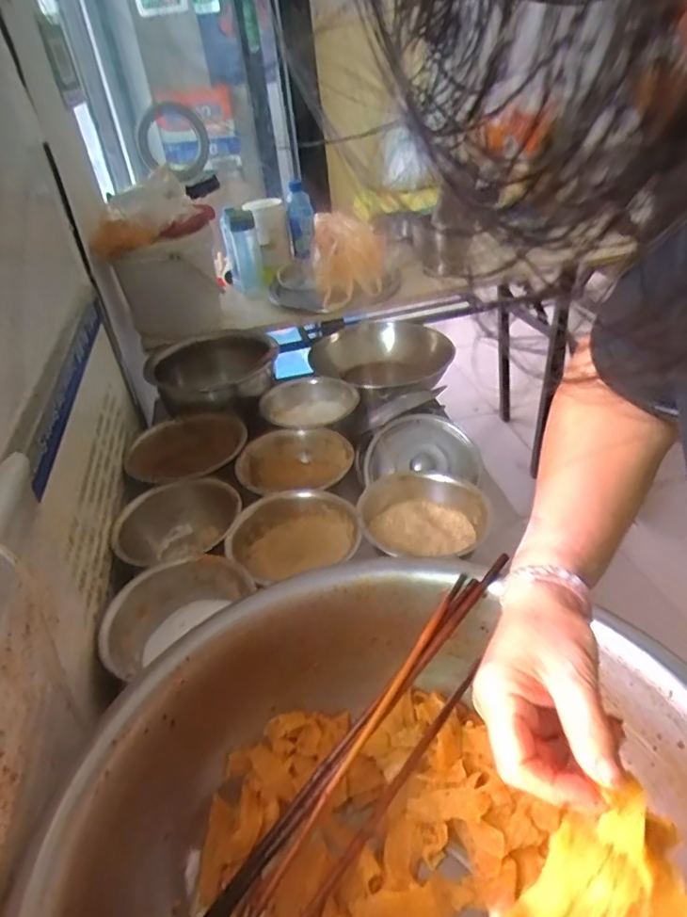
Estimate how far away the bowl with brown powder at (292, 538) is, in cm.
82.2
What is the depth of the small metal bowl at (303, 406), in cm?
110.3
